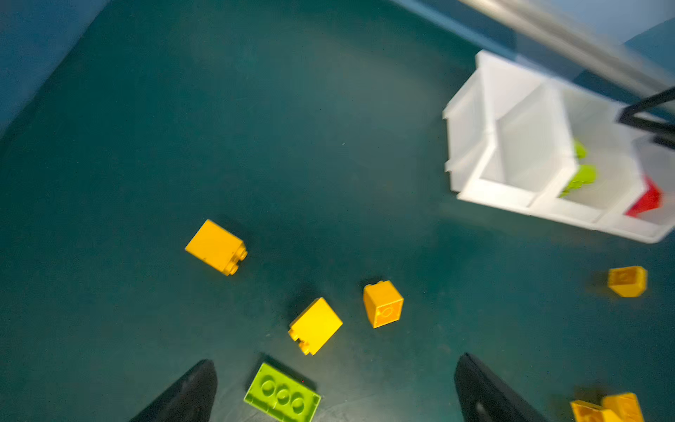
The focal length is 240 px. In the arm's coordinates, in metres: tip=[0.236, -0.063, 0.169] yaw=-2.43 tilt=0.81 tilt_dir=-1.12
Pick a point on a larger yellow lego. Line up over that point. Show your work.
Larger yellow lego: pixel (315, 326)
Spot straight below the gripper: (297, 322)
Gap right in the picture ≈ 0.016 m
Gap up in the picture ≈ -0.003 m
Picture right, in the arm's axes = (cos(yaw), sin(yaw)) = (cos(-2.43), sin(-2.43)) = (-0.757, -0.653)
Picture up, in the arm's axes = (-sin(yaw), cos(yaw)) = (0.653, -0.757)
Move = gap right × picture right + gap up × picture up = 0.016 × (-0.757, -0.653) + (-0.003) × (0.653, -0.757) = (-0.014, -0.008) m
Goal = tip + move = (0.236, -0.063) + (-0.014, -0.008) = (0.222, -0.071) m
Distance to move = √((-0.014)² + (-0.008)²) = 0.016 m
Already lined up (within 0.02 m)? 0.016 < 0.02, so yes
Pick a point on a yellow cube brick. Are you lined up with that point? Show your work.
Yellow cube brick: pixel (214, 245)
Spot straight below the gripper: (297, 322)
Gap right in the picture ≈ -0.077 m
Gap up in the picture ≈ 0.064 m
Picture right, in the arm's axes = (cos(yaw), sin(yaw)) = (cos(-2.43), sin(-2.43)) = (-0.757, -0.653)
Picture up, in the arm's axes = (-sin(yaw), cos(yaw)) = (0.653, -0.757)
Move = gap right × picture right + gap up × picture up = -0.077 × (-0.757, -0.653) + 0.064 × (0.653, -0.757) = (0.100, 0.002) m
Goal = tip + move = (0.236, -0.063) + (0.100, 0.002) = (0.336, -0.061) m
Distance to move = √(0.100² + 0.002²) = 0.100 m
Lined up (within 0.02 m)? 0.100 ≥ 0.02, so no
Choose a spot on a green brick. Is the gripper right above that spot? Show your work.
Green brick: pixel (277, 394)
Spot straight below the gripper: (297, 322)
Gap right in the picture ≈ -0.013 m
Gap up in the picture ≈ -0.058 m
Picture right, in the arm's axes = (cos(yaw), sin(yaw)) = (cos(-2.43), sin(-2.43)) = (-0.757, -0.653)
Picture up, in the arm's axes = (-sin(yaw), cos(yaw)) = (0.653, -0.757)
Move = gap right × picture right + gap up × picture up = -0.013 × (-0.757, -0.653) + (-0.058) × (0.653, -0.757) = (-0.028, 0.052) m
Goal = tip + move = (0.236, -0.063) + (-0.028, 0.052) = (0.208, -0.011) m
Distance to move = √((-0.028)² + 0.052²) = 0.059 m
Lined up (within 0.02 m)? 0.059 ≥ 0.02, so no
